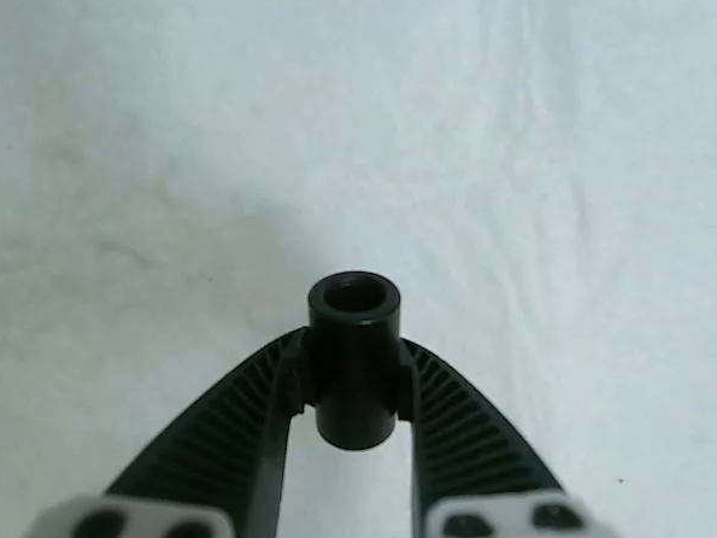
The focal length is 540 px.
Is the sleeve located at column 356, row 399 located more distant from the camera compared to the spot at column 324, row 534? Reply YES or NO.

NO

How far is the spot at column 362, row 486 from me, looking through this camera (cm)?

roughly 16.7 cm

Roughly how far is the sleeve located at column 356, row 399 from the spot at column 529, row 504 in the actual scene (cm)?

roughly 5.2 cm

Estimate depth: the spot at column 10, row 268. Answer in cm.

roughly 16.1 cm

